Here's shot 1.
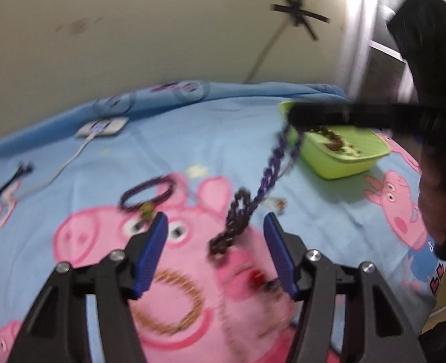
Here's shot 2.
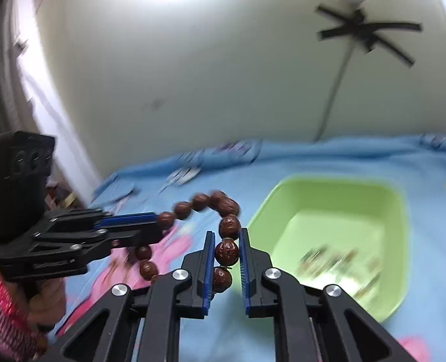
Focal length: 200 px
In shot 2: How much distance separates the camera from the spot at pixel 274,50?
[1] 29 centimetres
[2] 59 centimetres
1
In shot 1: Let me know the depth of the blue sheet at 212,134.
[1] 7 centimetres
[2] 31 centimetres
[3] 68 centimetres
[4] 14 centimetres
2
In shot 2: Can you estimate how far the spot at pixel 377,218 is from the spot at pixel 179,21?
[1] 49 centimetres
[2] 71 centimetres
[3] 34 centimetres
1
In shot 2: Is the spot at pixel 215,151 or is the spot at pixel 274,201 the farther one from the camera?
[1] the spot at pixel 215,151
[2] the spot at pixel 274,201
1
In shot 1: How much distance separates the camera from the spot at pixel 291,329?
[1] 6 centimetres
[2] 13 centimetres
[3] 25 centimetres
2
